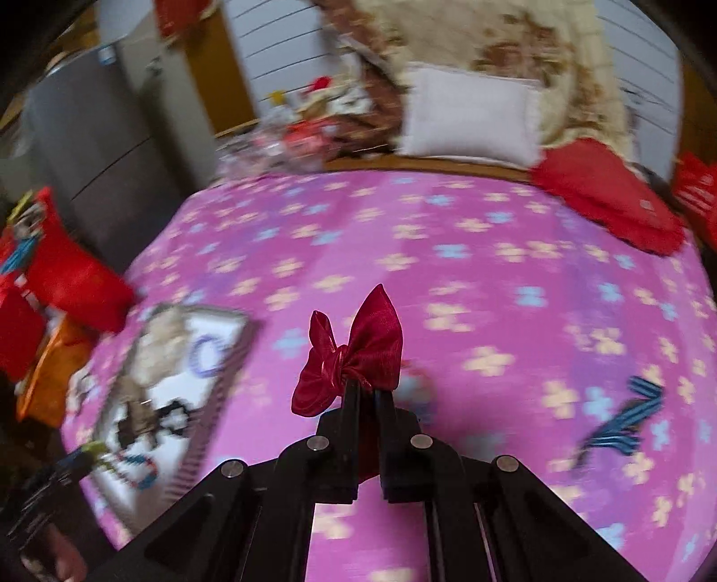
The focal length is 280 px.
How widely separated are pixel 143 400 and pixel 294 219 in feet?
1.37

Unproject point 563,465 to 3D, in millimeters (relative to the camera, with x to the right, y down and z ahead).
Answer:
(188, 136, 177)

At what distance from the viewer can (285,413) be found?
10.57 inches

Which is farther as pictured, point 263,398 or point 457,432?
point 263,398

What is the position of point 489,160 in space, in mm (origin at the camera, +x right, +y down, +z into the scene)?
(344, -422, 591)

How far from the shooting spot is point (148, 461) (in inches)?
9.61

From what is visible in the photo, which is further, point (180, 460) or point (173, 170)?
point (173, 170)

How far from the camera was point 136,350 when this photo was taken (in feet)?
1.12

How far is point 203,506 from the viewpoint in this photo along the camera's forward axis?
52 mm

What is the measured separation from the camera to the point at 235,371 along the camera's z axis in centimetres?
30.4

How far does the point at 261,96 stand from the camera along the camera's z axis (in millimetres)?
846

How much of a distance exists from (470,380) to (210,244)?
560 mm

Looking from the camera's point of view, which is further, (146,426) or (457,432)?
(146,426)

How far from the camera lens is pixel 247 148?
2.455 feet

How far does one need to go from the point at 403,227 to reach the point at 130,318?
0.57 meters

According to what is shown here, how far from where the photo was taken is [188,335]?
0.35 meters

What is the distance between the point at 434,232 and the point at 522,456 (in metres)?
0.33

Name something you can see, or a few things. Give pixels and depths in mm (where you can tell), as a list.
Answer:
- red satin bow [350, 354]
- tray [233, 358]: 299 mm
